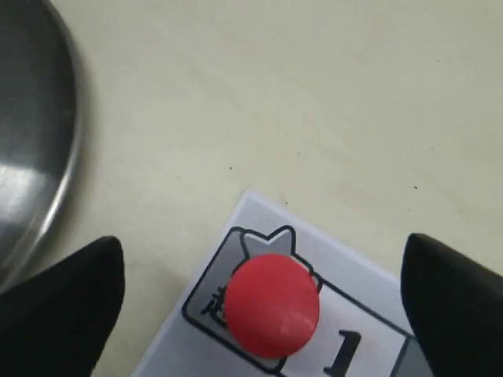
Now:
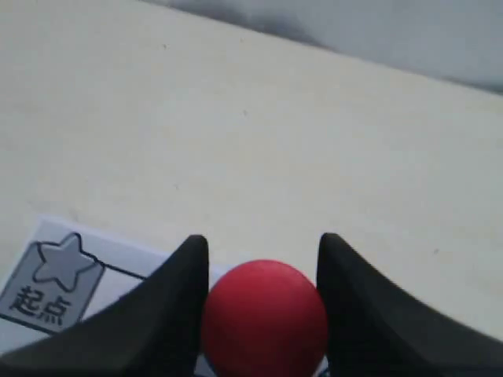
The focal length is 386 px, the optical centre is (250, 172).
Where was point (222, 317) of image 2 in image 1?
moved
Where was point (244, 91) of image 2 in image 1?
out of view
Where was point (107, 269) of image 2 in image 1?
[325, 288]
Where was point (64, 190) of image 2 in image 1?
[275, 165]
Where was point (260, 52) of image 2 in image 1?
out of view
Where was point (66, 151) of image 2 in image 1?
[279, 114]
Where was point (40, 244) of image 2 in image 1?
[243, 232]
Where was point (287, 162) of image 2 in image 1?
out of view
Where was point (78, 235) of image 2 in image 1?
[293, 230]
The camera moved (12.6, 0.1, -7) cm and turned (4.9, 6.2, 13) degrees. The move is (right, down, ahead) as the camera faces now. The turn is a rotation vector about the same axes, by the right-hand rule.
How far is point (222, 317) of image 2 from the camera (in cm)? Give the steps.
Match in image 1: it moved, so can't triangulate
Depth by eye ≈ 10.1 cm
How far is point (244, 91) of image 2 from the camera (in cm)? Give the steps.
Match in image 1: out of view, so can't triangulate
Depth by eye ≈ 33.0 cm
